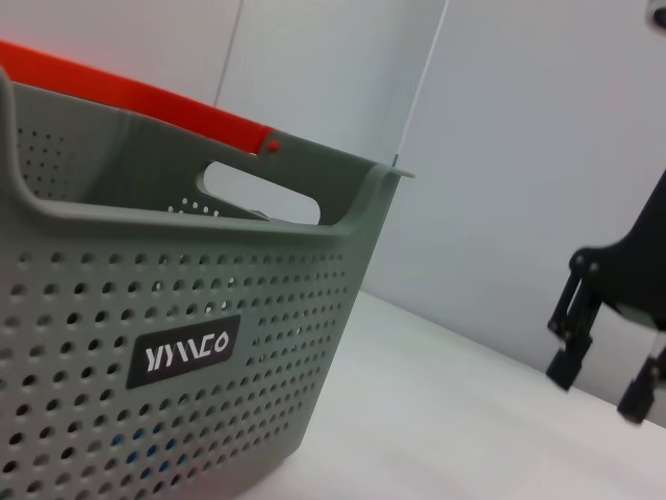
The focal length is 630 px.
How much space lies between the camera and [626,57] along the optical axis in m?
0.765

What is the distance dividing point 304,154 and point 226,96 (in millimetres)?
182

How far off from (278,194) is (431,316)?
301mm

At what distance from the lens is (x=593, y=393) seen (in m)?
0.805

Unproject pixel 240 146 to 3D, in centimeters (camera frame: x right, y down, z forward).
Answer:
(-6.3, -8.0, 46.9)

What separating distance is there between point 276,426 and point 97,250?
0.599 feet

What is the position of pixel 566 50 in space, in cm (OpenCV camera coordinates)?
(29.8, -25.4, 79.5)

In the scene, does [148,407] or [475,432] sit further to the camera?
[475,432]

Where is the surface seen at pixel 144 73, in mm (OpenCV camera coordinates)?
(-145, -144, 506)

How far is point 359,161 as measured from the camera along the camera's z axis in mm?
414

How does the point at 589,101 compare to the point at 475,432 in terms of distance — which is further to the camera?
the point at 589,101

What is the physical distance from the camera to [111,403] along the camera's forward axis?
0.229 metres

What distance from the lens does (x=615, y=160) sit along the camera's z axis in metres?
0.778

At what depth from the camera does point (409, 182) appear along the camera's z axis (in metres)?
0.898

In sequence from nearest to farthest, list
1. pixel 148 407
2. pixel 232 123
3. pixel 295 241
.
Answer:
pixel 148 407 < pixel 295 241 < pixel 232 123

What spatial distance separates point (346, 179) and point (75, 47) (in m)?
0.217

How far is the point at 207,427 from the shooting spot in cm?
28.5

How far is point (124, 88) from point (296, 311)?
0.266 metres

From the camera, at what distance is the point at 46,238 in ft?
0.598

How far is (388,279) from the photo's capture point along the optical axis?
92.3 cm

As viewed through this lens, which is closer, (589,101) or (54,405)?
(54,405)

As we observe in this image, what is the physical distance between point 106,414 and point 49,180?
11.09 inches

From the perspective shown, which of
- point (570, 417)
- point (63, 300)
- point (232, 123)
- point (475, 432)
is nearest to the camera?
point (63, 300)
